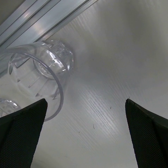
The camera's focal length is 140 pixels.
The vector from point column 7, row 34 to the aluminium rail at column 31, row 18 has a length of 4.8 cm.
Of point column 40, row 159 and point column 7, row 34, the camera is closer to point column 7, row 34.
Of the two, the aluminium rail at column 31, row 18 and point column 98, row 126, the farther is point column 98, row 126.
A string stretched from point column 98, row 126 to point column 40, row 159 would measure 19.9 cm.
